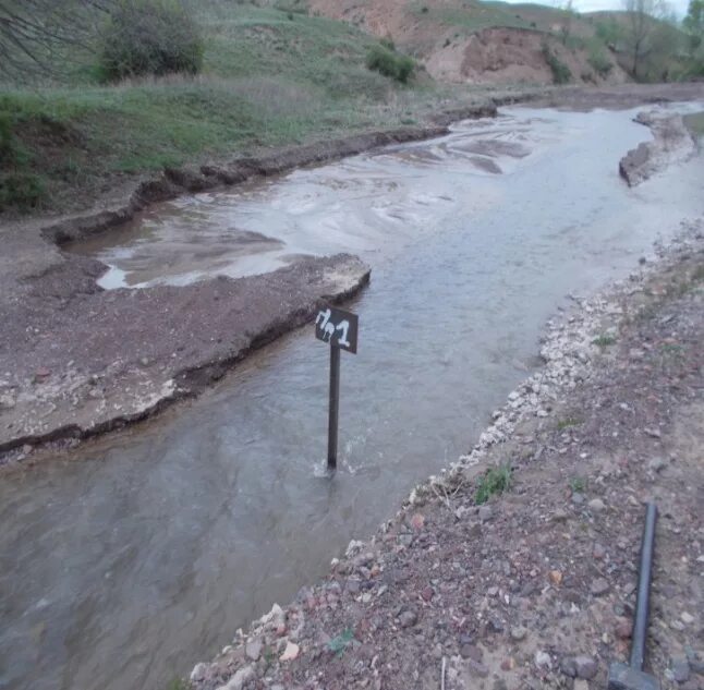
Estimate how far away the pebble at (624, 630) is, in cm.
345.7
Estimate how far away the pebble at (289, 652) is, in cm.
367.6
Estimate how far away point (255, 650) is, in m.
3.849
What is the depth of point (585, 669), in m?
3.264
